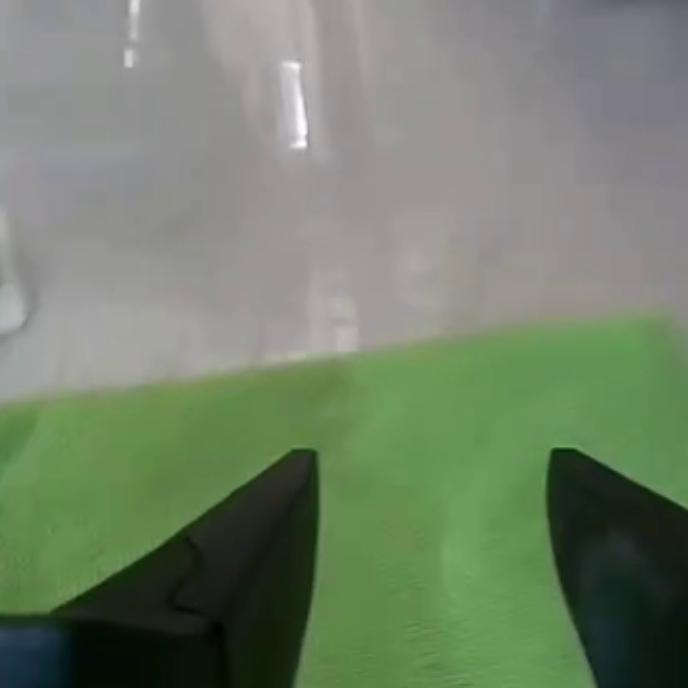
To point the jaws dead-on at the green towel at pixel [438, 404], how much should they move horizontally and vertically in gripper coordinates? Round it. right 0.01 metres / down 0.03 metres
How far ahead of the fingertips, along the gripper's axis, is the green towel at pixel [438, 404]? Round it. ~0.11 metres
